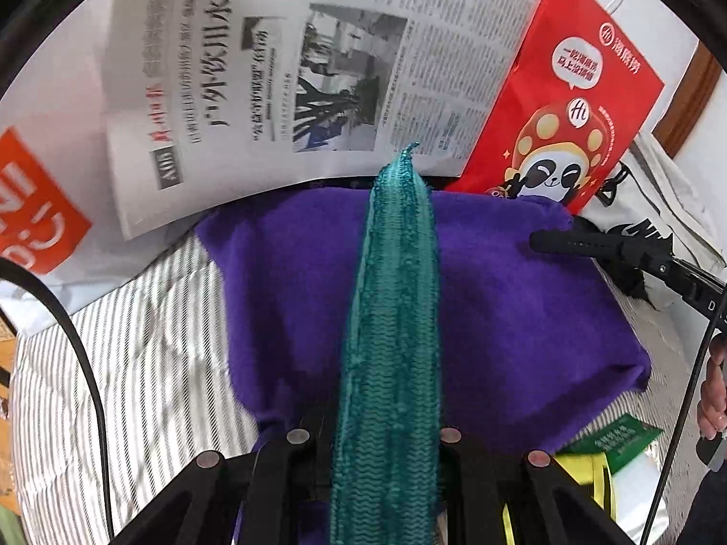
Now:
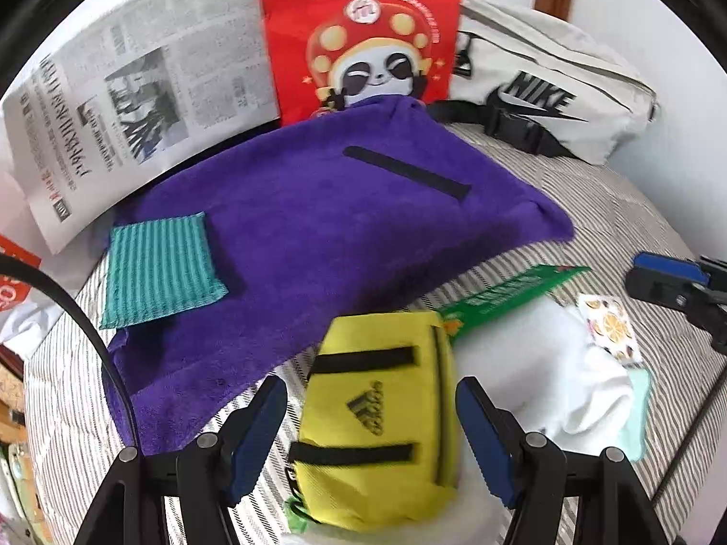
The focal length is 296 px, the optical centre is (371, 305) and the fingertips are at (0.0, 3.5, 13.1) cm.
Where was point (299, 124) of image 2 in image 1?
[479, 197]
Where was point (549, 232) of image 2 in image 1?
[636, 385]
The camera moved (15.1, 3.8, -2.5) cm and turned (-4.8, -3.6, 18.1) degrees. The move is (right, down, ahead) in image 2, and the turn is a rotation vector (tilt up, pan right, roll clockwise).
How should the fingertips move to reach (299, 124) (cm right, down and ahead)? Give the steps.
In image 1: (479, 197)
Lens distortion: too large to triangulate
Depth by eye: about 25.5 cm
Right of the camera: about -7.3 cm
Down from the camera: about -18.5 cm
Offset = (right, down, depth) - fingertips = (-7.3, -18.5, 25.5) - (0.0, 3.5, 13.1) = (-7.3, -22.0, 12.4) cm
Would the fingertips close on that exact spot? no
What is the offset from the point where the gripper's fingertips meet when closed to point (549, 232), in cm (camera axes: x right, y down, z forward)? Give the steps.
In image 1: (636, 385)
Lens distortion: too large to triangulate
Depth by eye: about 22.0 cm
Right of the camera: about 15.6 cm
Down from the camera: about -6.4 cm
Offset = (right, down, depth) - fingertips = (15.6, -6.4, 22.0) - (0.0, 3.5, 13.1) = (15.6, -9.9, 8.9) cm
Would the fingertips close on that exact spot? no
